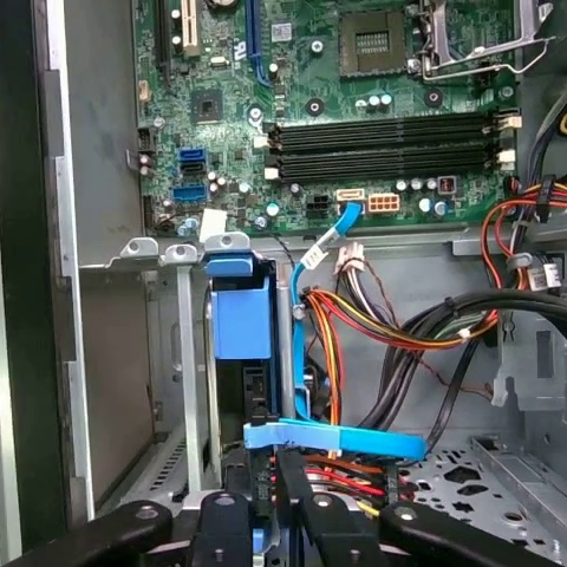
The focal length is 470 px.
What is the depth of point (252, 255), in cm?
17.8
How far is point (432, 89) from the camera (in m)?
0.297
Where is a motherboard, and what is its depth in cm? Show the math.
Location: (287, 111)
Endpoints: (138, 118), (519, 118)
Span in the image = 519 - 138 = 381 px
Real span ≈ 24.2 cm
Depth = focal length * real span / span in the image = 470 * 24.2 / 381 = 29.9 cm
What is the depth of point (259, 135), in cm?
31.3
